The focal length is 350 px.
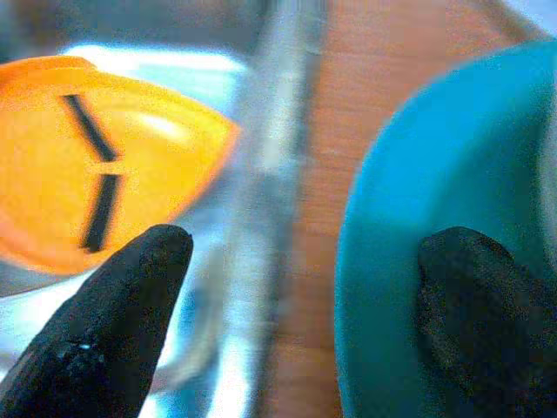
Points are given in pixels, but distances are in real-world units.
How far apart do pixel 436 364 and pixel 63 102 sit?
384 mm

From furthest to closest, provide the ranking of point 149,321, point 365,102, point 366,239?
point 365,102 > point 366,239 > point 149,321

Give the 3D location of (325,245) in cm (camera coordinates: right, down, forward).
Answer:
(2.0, 1.6, 14.1)

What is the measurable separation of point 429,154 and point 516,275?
1.92 inches

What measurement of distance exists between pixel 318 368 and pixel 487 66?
0.377ft

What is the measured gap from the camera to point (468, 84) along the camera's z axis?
11.5cm

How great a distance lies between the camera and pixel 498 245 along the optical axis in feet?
0.27

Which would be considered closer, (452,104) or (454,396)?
(454,396)

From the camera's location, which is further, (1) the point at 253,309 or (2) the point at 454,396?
(1) the point at 253,309

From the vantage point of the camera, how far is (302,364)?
0.12m

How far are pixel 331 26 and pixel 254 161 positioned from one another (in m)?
0.14

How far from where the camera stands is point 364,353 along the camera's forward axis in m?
0.08

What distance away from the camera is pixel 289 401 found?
0.360ft

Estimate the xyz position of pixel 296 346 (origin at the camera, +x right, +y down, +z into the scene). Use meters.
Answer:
(0.007, 0.048, 0.119)

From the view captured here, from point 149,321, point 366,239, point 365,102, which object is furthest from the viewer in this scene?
point 365,102

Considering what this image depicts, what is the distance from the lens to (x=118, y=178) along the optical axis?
315mm

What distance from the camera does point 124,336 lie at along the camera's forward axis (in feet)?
0.21

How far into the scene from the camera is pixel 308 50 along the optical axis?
216 millimetres

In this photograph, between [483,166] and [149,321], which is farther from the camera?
[483,166]

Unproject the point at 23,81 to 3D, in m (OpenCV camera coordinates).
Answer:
(-0.240, -0.118, 0.332)

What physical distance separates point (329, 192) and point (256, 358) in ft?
0.25

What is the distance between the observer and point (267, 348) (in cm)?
11.6

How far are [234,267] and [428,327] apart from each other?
6.9cm
